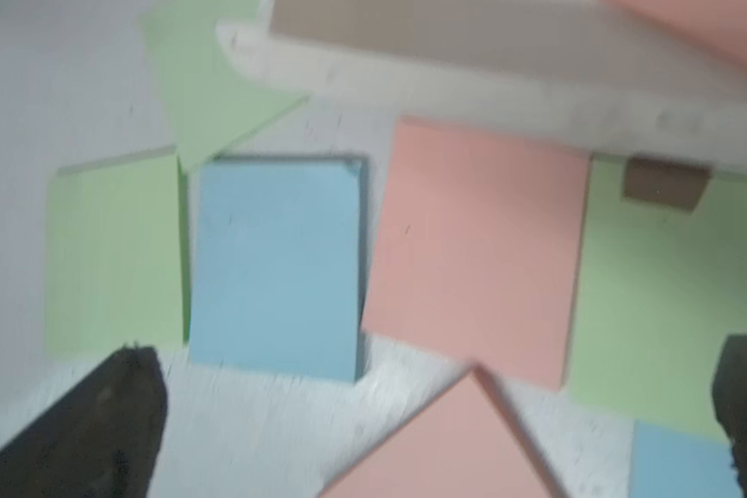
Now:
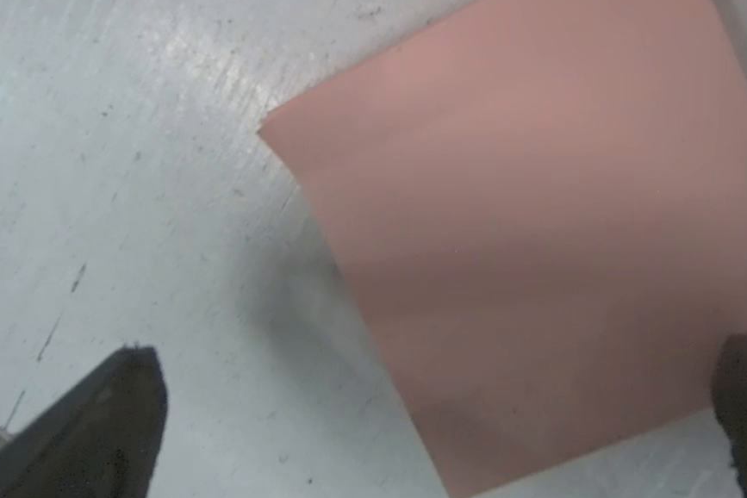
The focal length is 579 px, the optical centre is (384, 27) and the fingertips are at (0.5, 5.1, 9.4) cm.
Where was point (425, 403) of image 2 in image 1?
out of view
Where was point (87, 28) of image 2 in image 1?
[228, 451]
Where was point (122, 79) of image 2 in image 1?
[246, 479]
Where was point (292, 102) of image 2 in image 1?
[327, 491]
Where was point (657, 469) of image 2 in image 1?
out of view
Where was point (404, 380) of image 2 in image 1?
out of view
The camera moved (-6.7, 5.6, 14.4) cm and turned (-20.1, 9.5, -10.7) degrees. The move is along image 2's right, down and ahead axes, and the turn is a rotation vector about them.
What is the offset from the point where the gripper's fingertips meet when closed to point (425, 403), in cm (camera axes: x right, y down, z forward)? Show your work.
Match in image 1: out of view, so can't triangulate
Depth ≈ 10.9 cm
Right of the camera ≈ 0.7 cm
Down from the camera ≈ 6.6 cm
Offset = (right, down, depth) - fingertips = (0.7, 6.6, 10.9) - (0.5, 5.1, 9.4) = (0.2, 1.5, 1.5) cm
Would closing now pinch that exact spot? no
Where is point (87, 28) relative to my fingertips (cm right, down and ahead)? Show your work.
Match in image 1: (228, 451)
Lens distortion: small, but non-square pixels can throw off triangulation
Depth ≈ 11.8 cm
Right of the camera = (x - centre x) * depth / focal length = (87 - 384) * 11.8 / 579 = -6.1 cm
Down from the camera = (y - centre y) * depth / focal length = (28 - 27) * 11.8 / 579 = 0.0 cm
Offset = (right, down, depth) - fingertips = (-6.1, 0.0, 11.8) - (0.5, 5.1, 9.4) = (-6.6, -5.1, 2.4) cm
Would closing now pinch that exact spot? no
